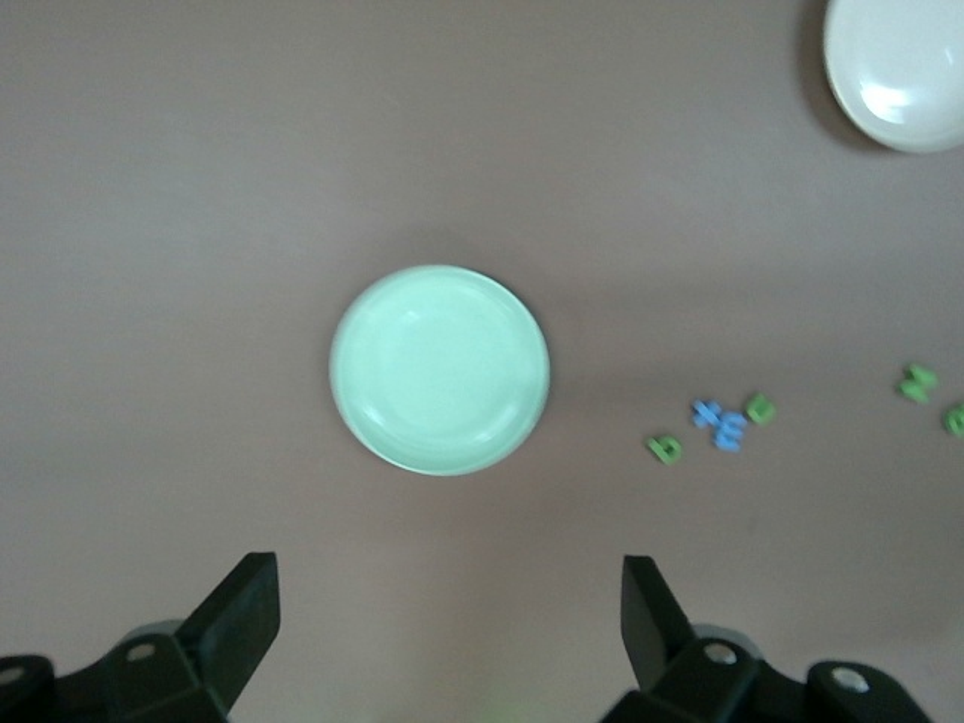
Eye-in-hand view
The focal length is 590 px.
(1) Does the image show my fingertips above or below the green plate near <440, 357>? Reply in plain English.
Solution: In the image, the fingertips are below the green plate near <440, 357>.
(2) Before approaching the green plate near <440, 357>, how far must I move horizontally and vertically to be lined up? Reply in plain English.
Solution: The offset is 3.5 centimetres to the left and 3.6 centimetres up.
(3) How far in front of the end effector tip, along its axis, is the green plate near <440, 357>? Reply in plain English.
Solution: 40.9 centimetres from the fingertips.
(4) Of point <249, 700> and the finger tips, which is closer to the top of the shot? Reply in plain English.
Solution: The finger tips are nearer the top of the shot than point <249, 700>.
